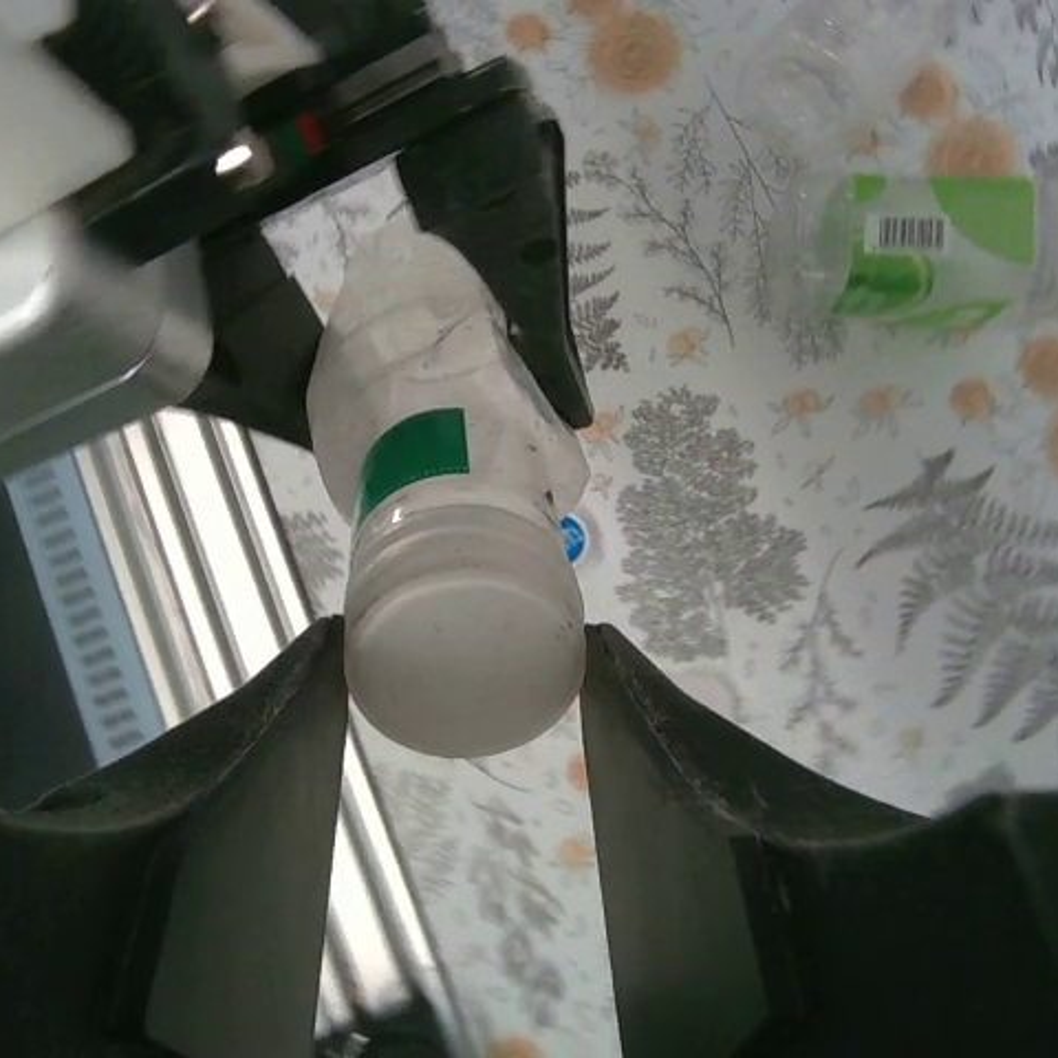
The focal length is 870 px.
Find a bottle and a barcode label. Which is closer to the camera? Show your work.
Bottle: pixel (455, 472), depth ≈ 15.1 cm
Barcode label: pixel (891, 232), depth ≈ 35.8 cm
Comparison: 15.1 < 35.8
Closer to the camera: bottle
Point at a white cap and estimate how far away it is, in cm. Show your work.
Location: (463, 607)
Edge pixels: (466, 505), (466, 754)
Apparent size = 754 − 505 = 249 px
True size ≈ 4.1 cm
Distance from the camera = focal length × true size ÷ apparent size = 870 × 4.1 ÷ 249 = 14.3 cm
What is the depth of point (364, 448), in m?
0.183
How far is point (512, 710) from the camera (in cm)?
14.0
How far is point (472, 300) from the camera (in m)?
0.193
